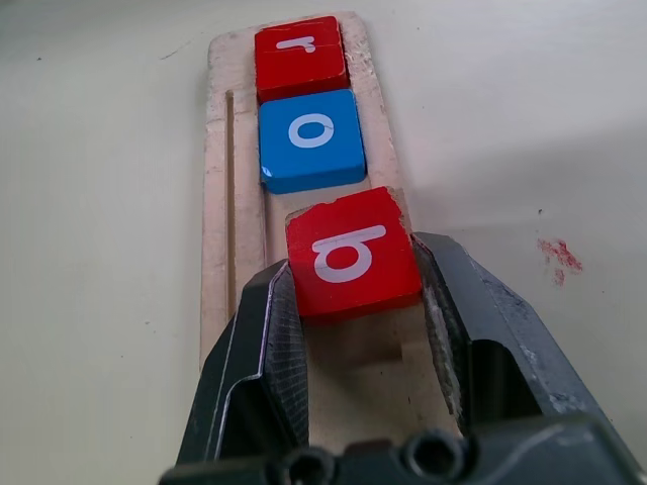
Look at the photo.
Of the wooden tray at (224, 202) and the surface at (355, 433), the one sitting further away is the wooden tray at (224, 202).
From the lens, the surface at (332, 153) is about twelve centimetres away.
The actual distance between the surface at (78, 299) and the surface at (445, 216) is close to eleven centimetres.
The estimated depth of the surface at (340, 87) from the camera is thirteen centimetres.
In the real scene, the surface at (355, 433) and the wooden tray at (224, 202) are separated by seven centimetres, point to point.
The surface at (332, 153) and the surface at (340, 87) sit about three centimetres from each other.
Looking through the camera, the surface at (78, 299) is about eleven centimetres away.
distance from the surface at (348, 240) to the surface at (284, 80) is roughly seven centimetres
